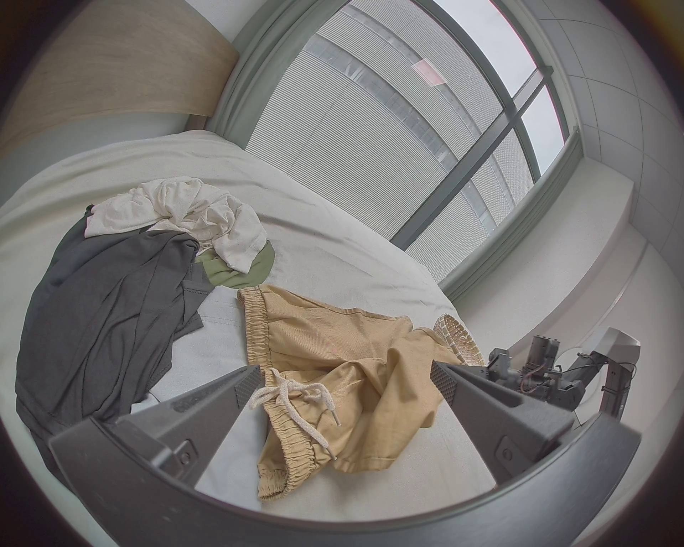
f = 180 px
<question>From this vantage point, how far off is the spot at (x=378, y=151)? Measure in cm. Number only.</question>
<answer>109.2</answer>
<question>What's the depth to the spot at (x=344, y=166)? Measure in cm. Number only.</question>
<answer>112.3</answer>
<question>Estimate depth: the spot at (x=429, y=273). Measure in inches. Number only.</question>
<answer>61.0</answer>
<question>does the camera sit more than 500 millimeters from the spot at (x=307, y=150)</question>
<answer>Yep.</answer>
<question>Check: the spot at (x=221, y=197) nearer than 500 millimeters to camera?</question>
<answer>Yep.</answer>
